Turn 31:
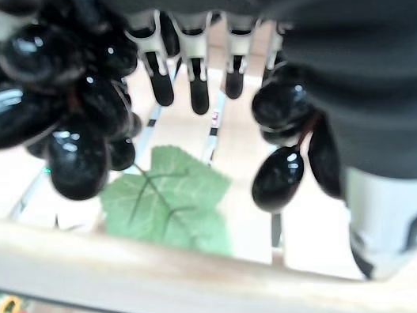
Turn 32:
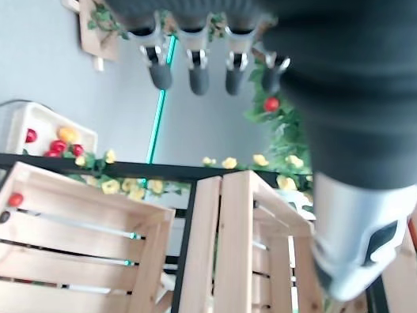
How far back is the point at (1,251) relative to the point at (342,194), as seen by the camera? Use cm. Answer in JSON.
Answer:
{"result_cm": 54.0}
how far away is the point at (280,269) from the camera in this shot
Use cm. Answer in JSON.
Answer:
{"result_cm": 69.2}
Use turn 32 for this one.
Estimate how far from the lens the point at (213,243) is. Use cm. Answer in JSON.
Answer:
{"result_cm": 45.2}
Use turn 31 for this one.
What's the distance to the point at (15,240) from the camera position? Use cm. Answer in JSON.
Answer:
{"result_cm": 10.1}
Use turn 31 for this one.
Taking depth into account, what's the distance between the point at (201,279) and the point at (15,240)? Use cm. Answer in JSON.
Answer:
{"result_cm": 7.4}
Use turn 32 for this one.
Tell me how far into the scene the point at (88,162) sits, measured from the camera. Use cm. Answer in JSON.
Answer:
{"result_cm": 59.8}
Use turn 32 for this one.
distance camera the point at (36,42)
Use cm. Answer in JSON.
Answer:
{"result_cm": 125.6}
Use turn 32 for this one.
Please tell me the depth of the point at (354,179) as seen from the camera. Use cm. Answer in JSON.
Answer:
{"result_cm": 7.6}
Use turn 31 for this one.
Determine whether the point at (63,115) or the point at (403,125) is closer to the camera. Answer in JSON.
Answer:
{"result": "point at (403,125)"}
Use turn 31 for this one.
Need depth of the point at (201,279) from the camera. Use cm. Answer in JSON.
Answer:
{"result_cm": 9.2}
